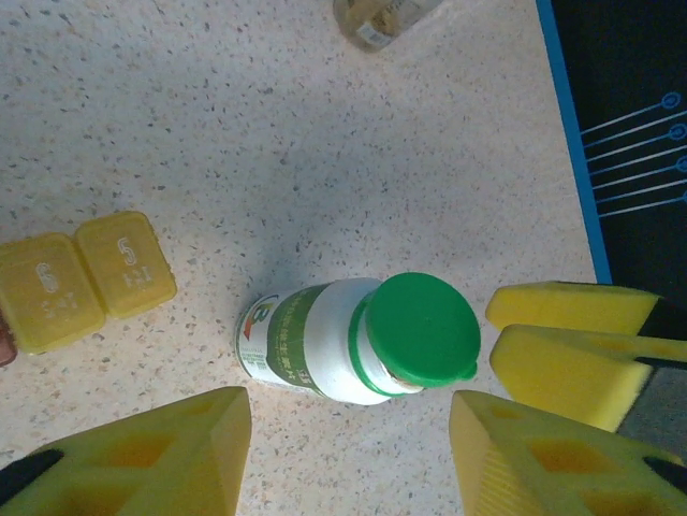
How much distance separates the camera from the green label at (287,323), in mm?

172 mm

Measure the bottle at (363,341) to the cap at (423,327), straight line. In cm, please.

2.0 cm

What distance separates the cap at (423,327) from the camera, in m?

0.137 m

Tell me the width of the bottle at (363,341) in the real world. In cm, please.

4.6 cm

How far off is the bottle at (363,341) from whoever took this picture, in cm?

13.9 cm

